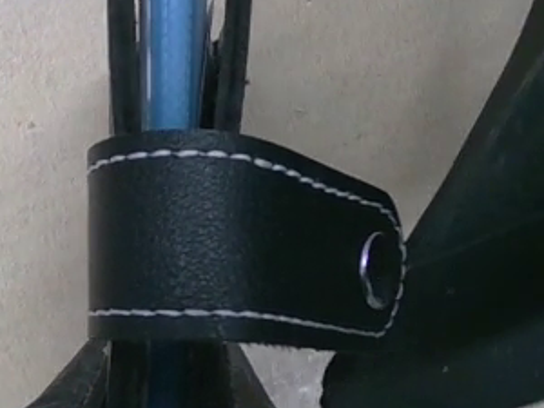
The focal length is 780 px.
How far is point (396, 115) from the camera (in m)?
0.190
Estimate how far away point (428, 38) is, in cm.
19.1
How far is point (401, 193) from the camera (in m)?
0.191
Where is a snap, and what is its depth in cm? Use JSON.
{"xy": [376, 262], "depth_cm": 10.4}
